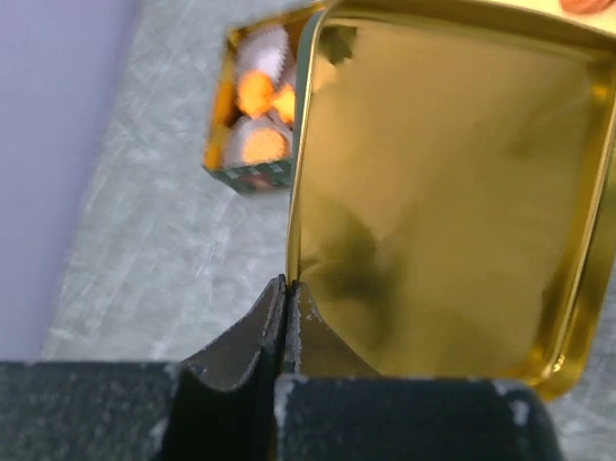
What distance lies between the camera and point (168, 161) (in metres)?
0.53

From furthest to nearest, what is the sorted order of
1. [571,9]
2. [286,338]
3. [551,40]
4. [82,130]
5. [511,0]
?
[82,130]
[511,0]
[571,9]
[551,40]
[286,338]

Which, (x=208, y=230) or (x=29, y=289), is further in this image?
(x=29, y=289)

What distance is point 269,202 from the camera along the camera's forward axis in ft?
1.43

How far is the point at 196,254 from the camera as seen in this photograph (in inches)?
17.97

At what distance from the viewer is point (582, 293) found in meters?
0.23

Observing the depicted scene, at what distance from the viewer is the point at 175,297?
45.0 cm

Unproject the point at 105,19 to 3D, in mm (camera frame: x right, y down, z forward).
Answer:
(-295, -307, 642)

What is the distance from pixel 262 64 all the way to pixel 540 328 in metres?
0.38

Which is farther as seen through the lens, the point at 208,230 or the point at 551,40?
the point at 208,230

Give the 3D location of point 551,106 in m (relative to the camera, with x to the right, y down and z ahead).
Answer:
(0.107, -0.055, 0.193)

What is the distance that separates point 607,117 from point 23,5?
0.63 meters

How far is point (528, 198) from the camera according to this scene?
204 millimetres

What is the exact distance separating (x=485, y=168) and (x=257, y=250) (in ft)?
0.88

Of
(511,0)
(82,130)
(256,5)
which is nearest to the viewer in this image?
(511,0)

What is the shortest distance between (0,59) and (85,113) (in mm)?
112

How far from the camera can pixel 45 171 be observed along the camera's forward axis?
0.55 metres

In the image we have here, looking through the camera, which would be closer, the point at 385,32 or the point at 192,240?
the point at 385,32

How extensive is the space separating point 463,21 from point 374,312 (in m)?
0.12

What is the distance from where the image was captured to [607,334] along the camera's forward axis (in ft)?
0.91

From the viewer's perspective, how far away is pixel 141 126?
57.5 centimetres

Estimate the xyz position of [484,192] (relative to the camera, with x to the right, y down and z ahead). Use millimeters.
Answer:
(77, -17, 192)

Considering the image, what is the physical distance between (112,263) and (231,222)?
0.551 ft
